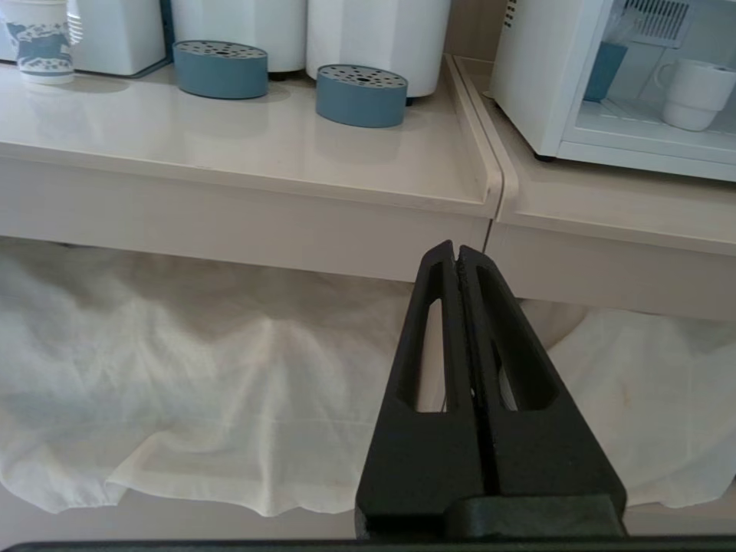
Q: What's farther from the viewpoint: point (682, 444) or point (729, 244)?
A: point (682, 444)
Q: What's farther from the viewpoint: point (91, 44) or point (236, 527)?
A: point (236, 527)
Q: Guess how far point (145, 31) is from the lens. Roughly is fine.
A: 72 centimeters
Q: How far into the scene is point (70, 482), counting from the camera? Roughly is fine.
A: 76 centimeters
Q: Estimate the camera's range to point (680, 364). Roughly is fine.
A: 71 centimeters
